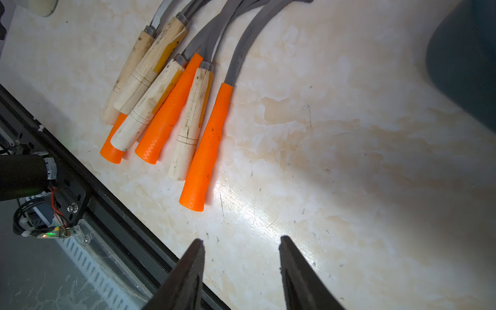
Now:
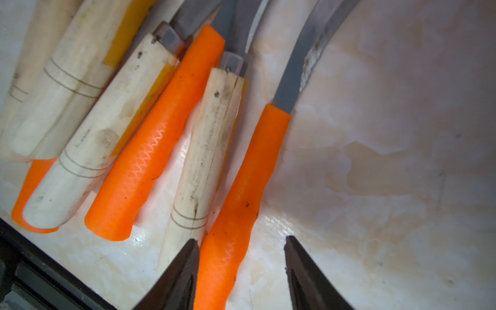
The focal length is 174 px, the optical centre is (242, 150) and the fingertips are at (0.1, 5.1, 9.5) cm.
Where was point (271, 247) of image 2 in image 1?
[231, 162]
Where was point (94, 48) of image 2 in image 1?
[151, 64]
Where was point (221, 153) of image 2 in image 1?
[200, 104]
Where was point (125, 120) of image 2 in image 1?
[159, 94]
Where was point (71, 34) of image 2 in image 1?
[143, 60]
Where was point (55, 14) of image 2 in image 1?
[136, 56]
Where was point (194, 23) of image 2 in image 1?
[191, 53]
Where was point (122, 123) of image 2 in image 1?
[158, 95]
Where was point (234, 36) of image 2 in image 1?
[206, 55]
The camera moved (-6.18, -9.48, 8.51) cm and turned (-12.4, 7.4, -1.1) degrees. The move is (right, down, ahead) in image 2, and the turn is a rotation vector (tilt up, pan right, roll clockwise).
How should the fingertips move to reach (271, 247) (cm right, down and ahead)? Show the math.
Same point in image 1: (231, 162)
Lens distortion: small
Without the rotation = (231, 162) rotated by (12.4, -7.4, 1.1) degrees = (208, 124)
Parallax in y = 124 - 247 = -123 px
Pixels from centre = 124 - 150 = -26 px
Depth = (focal length * move down - pixels from centre * move ahead) / parallax = (174 * (-9.48) - (-26) * 8.51) / (-123) = (-1649.52 - (-221.26)) / (-123) = -1428.26 / (-123) = 11.6 cm
Right of the camera: about 2.0 cm
Down from the camera: about 6.0 cm
Offset = (right, down, depth) - fingertips = (2.0, 6.0, 11.6) - (0.1, 5.1, 9.5) = (1.9, 0.9, 2.1) cm
Is that point where the fingertips would close? maybe
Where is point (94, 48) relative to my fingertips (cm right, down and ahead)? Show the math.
Same point in image 1: (151, 64)
Lens distortion: small, but non-square pixels can throw off triangulation
Depth: about 8.6 cm
Right of the camera: about -7.3 cm
Down from the camera: about -4.7 cm
Offset = (right, down, depth) - fingertips = (-7.3, -4.7, 8.6) - (0.1, 5.1, 9.5) = (-7.4, -9.8, -0.9) cm
Is that point where the fingertips would close? no
